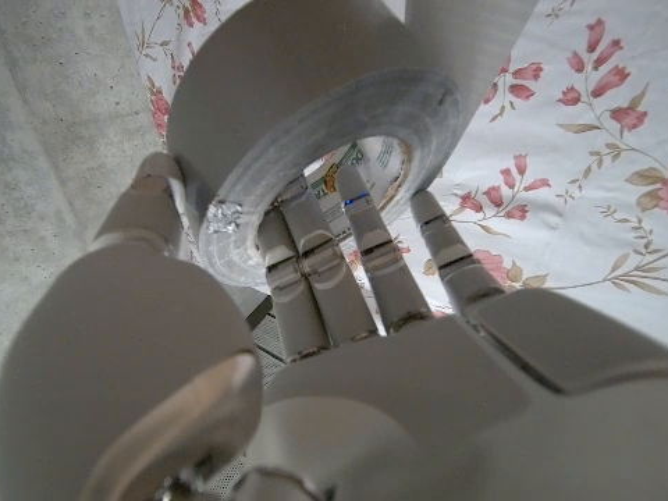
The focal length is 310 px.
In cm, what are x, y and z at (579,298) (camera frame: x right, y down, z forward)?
(28.3, 5.3, 39.4)

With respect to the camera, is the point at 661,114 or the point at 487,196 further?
the point at 487,196

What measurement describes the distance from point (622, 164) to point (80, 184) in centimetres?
103.4

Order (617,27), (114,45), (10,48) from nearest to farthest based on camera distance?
(617,27) → (10,48) → (114,45)

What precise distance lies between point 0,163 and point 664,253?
1.108 m

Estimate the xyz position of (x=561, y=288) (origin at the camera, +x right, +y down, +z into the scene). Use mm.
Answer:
(267, 43, 399)

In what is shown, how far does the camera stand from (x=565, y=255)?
1.266 ft

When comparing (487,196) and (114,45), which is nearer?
(487,196)

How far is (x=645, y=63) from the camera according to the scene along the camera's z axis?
0.998 feet

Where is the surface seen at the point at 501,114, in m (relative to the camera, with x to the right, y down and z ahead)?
(0.179, -0.135, 0.366)

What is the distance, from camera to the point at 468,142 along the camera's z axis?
392 mm

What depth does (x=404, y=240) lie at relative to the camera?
475mm

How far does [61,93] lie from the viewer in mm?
681

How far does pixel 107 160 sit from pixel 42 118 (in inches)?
6.13

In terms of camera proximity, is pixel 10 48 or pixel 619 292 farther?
pixel 10 48

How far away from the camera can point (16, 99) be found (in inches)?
24.18

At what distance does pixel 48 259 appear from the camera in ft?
2.347

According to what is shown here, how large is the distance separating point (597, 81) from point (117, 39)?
3.212 ft

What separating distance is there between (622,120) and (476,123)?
0.120m

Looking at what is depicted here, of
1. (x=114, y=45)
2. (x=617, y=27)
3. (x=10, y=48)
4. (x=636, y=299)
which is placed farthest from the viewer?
(x=114, y=45)

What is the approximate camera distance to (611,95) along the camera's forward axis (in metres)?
0.321

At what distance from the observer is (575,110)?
13.25 inches

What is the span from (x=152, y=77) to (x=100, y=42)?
0.237m
